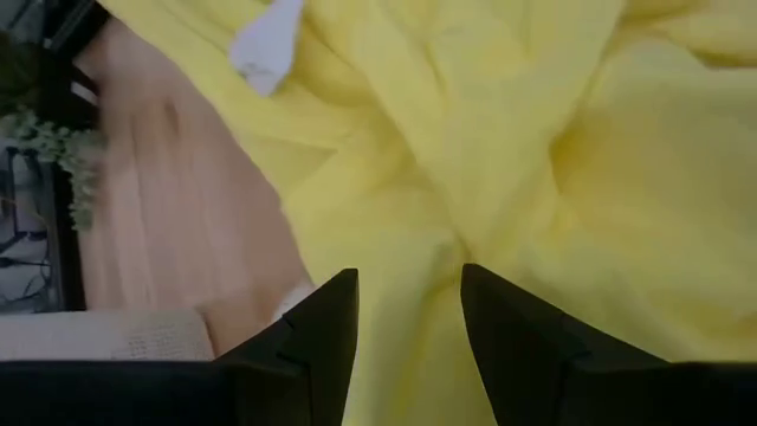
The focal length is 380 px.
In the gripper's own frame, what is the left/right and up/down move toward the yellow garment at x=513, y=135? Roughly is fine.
right by 4 centimeters, up by 3 centimeters

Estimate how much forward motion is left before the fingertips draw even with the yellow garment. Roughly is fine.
6 centimeters

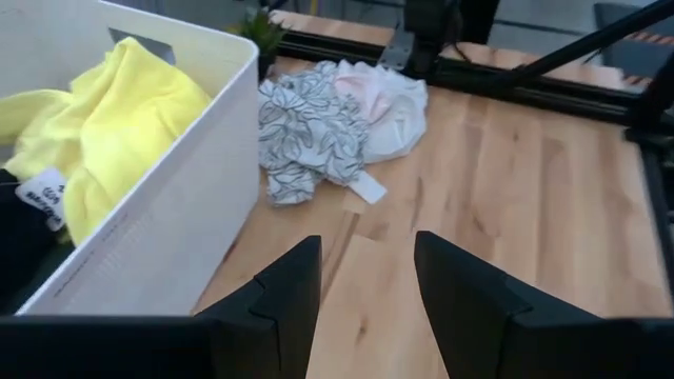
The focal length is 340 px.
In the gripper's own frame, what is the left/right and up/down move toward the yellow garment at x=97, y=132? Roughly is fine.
left by 22 centimeters, up by 1 centimeter

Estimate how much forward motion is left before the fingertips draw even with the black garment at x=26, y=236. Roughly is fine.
14 centimeters

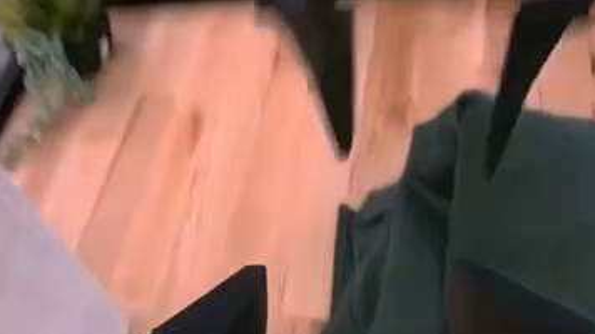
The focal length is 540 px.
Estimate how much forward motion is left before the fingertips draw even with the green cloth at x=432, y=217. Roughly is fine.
19 centimeters

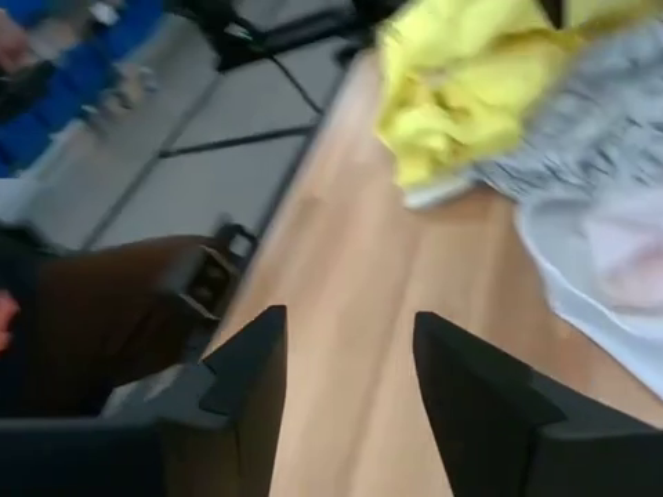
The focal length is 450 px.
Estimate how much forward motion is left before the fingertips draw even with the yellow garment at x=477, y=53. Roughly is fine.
23 centimeters

